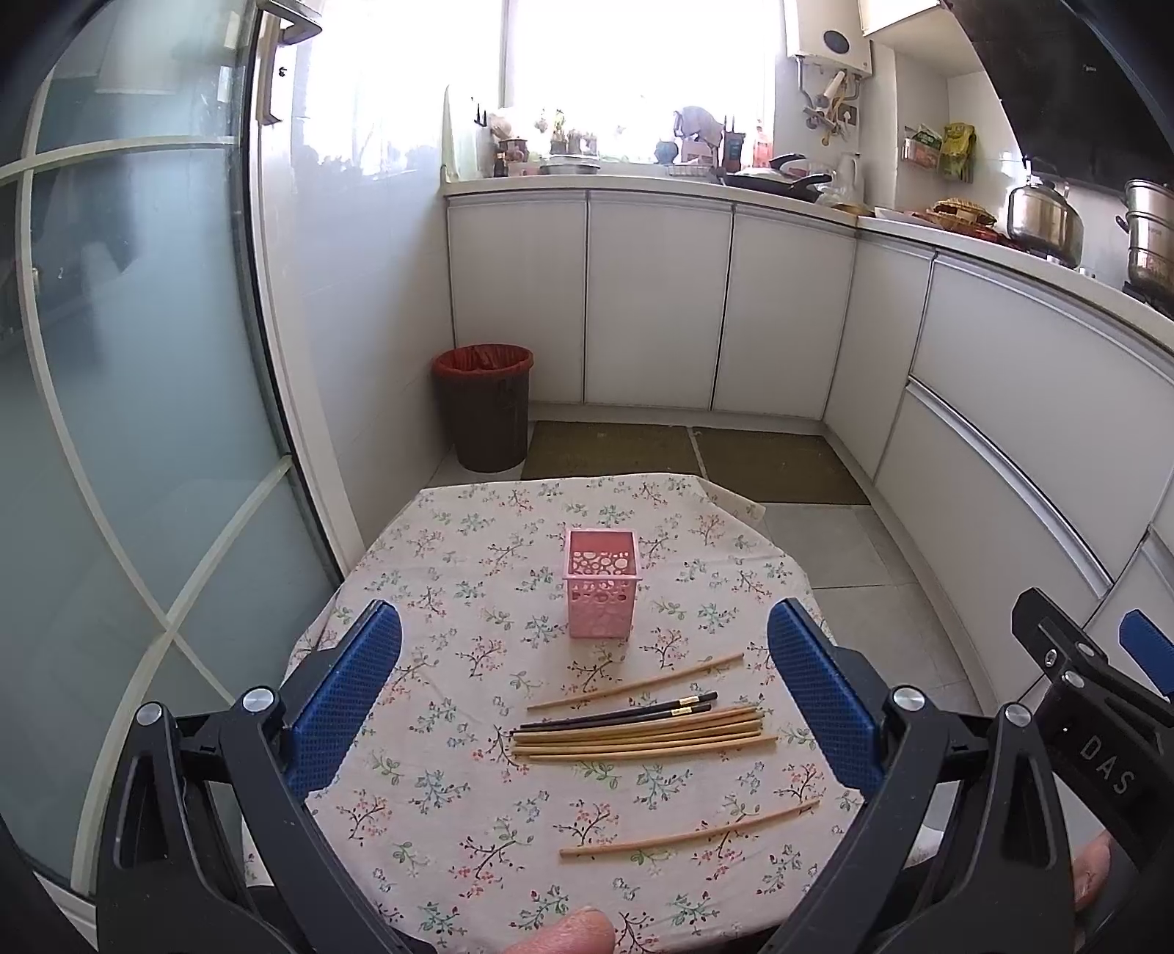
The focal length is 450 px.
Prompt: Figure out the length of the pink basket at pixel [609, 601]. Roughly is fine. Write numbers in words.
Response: One hundred twenty-one millimetres

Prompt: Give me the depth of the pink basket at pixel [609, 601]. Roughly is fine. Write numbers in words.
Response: Four hundred forty-five millimetres

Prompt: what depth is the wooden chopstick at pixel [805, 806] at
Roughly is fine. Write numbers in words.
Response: Three hundred one millimetres

